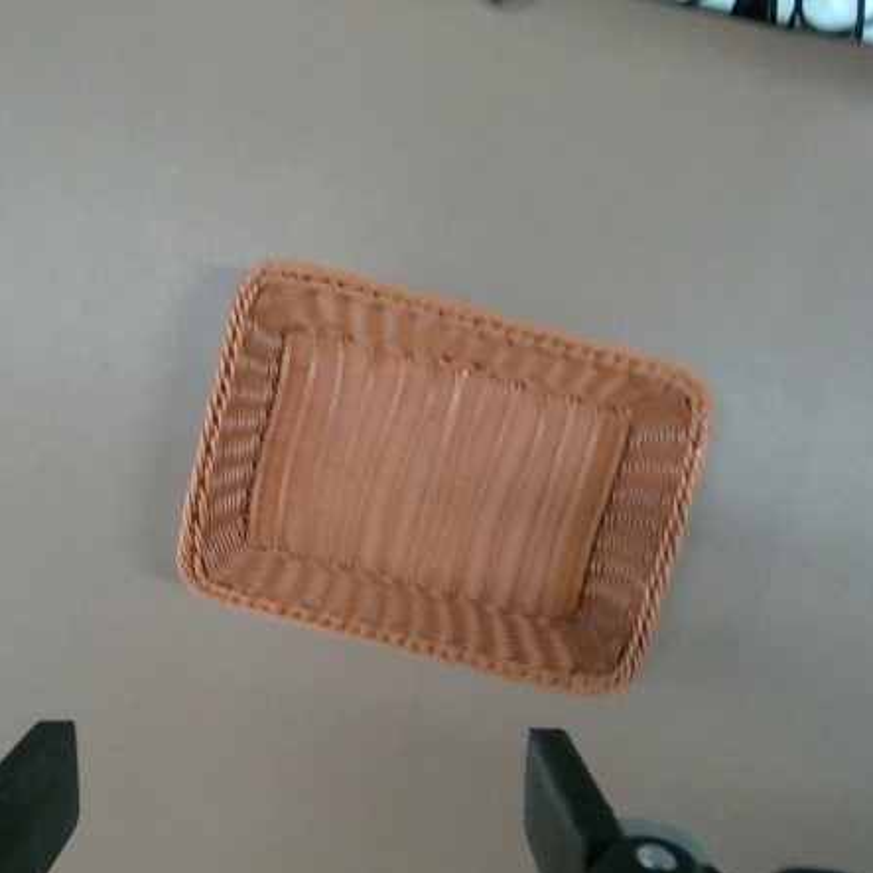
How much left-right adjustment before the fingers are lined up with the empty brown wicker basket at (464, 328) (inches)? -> 3.4 inches to the right
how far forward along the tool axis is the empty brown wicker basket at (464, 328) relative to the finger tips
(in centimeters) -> Roughly 37.4 centimeters
